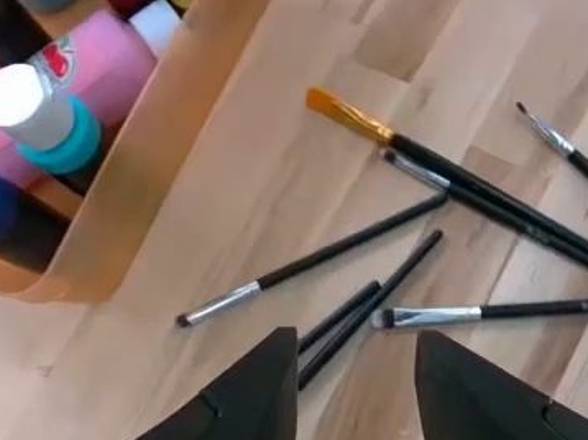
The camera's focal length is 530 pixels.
- If you traced a finger across the picture starting from its left side, would it hit the thin dark-handled paintbrush at [580, 161] after the thin metal-ferruled paintbrush at [322, 100]?
= yes
- For someone standing opposite the camera and facing it, is the thin dark-handled paintbrush at [580, 161] to their right or left of the thin metal-ferruled paintbrush at [322, 100]?
= left
